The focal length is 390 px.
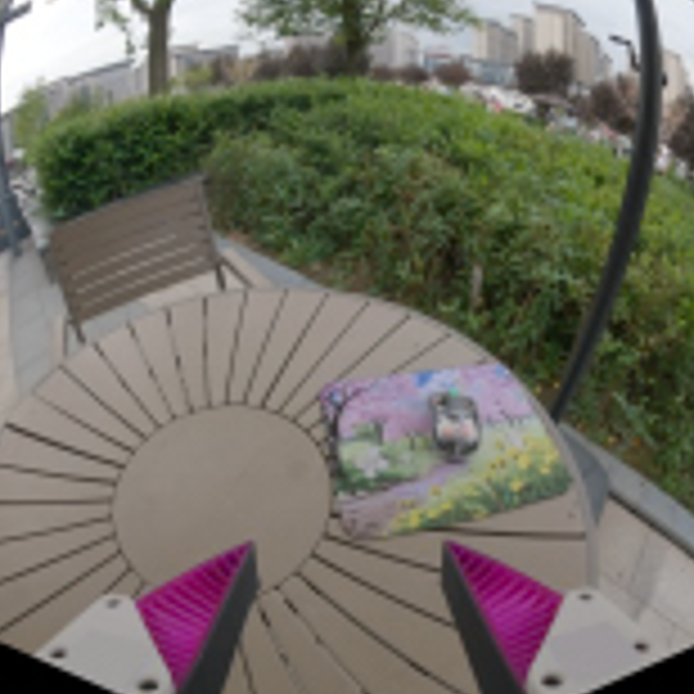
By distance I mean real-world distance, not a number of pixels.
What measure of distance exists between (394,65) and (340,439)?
6.17 meters

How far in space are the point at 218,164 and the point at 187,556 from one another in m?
2.98

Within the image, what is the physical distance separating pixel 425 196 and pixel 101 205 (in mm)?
2729

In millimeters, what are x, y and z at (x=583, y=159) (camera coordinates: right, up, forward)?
(1647, 1401, 2185)

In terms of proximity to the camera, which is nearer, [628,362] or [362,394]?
[362,394]

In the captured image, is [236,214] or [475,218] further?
[236,214]

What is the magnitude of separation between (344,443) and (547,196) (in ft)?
5.64

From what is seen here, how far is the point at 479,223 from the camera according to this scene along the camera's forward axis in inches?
67.95

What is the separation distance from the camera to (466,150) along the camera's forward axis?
2053mm

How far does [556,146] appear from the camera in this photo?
2259mm

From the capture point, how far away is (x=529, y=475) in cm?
40.1

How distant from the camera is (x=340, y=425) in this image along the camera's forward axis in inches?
18.10

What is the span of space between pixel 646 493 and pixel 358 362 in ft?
4.81

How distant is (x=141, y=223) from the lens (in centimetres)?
99.5

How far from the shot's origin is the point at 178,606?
0.09 meters

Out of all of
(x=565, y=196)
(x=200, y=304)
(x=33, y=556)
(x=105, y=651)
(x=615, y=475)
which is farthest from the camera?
(x=565, y=196)

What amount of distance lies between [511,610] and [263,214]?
104.47 inches

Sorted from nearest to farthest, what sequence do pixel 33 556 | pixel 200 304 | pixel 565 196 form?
pixel 33 556 < pixel 200 304 < pixel 565 196

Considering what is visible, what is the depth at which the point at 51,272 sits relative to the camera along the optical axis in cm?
255.3

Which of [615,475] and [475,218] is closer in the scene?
[615,475]

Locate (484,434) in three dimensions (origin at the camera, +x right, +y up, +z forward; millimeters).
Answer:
(167, -103, 449)

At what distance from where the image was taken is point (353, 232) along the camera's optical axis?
2262mm

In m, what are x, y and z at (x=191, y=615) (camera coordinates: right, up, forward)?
(-0.047, -0.077, 0.089)
